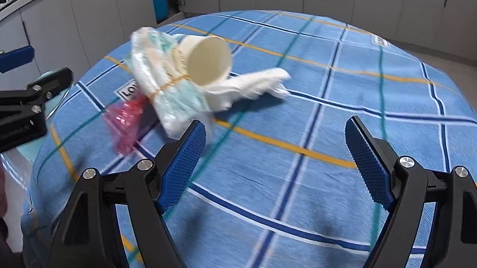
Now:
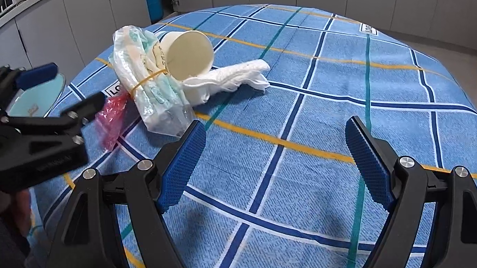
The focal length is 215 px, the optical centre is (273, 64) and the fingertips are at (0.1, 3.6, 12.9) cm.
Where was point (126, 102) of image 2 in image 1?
[144, 107]
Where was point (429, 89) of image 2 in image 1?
[439, 102]
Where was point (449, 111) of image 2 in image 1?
[457, 124]
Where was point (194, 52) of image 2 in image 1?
[214, 58]
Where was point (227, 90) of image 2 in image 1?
[249, 98]
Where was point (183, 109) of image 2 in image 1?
[205, 116]
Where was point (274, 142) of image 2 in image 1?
[296, 151]
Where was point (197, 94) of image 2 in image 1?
[219, 101]
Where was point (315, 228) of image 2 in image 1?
[338, 233]
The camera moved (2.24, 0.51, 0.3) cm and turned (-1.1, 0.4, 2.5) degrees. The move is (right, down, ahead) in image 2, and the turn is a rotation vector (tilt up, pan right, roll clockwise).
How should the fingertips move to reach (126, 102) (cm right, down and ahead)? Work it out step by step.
In image 1: (144, 107)
Lens distortion: too large to triangulate
Depth: about 18.8 cm
Right of the camera: about -15.7 cm
Down from the camera: about 4.1 cm
From the fingertips = (right, down, depth) - fingertips = (-15.7, 4.1, 18.8) - (0.1, 3.6, 12.9) = (-15.8, 0.5, 5.9) cm
Between the fingers? no
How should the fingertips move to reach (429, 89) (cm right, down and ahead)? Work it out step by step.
In image 1: (439, 102)
Lens distortion: too large to triangulate
Depth: about 21.3 cm
Right of the camera: about 19.3 cm
Down from the camera: about 3.1 cm
From the fingertips = (right, down, depth) - fingertips = (19.3, 3.1, 21.3) - (0.1, 3.6, 12.9) = (19.2, -0.5, 8.4) cm
Between the fingers? no
